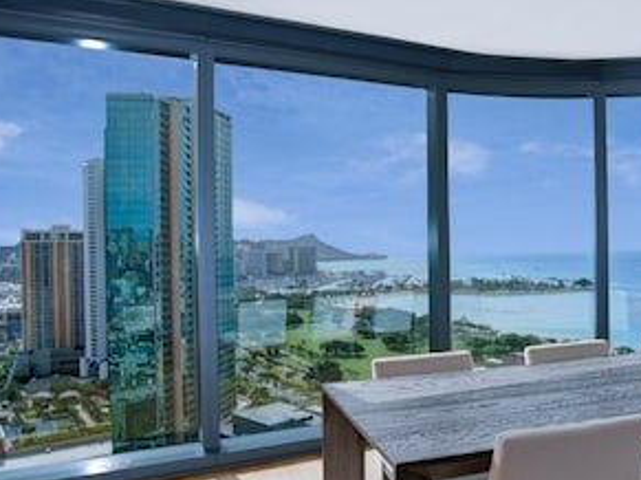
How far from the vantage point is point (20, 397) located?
3.51 metres

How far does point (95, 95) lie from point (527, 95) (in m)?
2.68

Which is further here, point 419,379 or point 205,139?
point 205,139

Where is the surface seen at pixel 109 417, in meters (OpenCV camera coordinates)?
(-1.10, 0.97, 3.61)

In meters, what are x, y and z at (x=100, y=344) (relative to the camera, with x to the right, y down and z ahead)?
(-1.12, 0.57, 3.57)

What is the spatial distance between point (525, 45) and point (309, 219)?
1.78 m

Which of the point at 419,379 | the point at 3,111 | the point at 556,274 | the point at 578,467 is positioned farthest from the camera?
the point at 556,274

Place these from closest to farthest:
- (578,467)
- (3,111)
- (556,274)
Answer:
(578,467) → (3,111) → (556,274)

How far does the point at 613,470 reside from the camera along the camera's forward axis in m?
1.45

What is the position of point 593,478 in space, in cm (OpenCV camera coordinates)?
(71, 63, 144)

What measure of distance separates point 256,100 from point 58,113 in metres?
1.03

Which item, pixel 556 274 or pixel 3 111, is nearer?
pixel 3 111

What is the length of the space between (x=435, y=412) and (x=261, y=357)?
205 centimetres

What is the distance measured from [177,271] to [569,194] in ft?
8.76

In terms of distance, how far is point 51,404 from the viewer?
354cm

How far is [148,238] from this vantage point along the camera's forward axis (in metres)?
3.64

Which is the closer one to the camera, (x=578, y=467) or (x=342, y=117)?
(x=578, y=467)

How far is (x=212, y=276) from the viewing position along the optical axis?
11.9ft

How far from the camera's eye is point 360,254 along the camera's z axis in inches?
158

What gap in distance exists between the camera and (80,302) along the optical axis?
3.54m

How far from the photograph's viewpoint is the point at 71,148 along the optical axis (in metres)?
3.57

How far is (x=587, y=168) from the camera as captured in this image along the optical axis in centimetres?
403

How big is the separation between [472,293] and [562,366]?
5.55ft
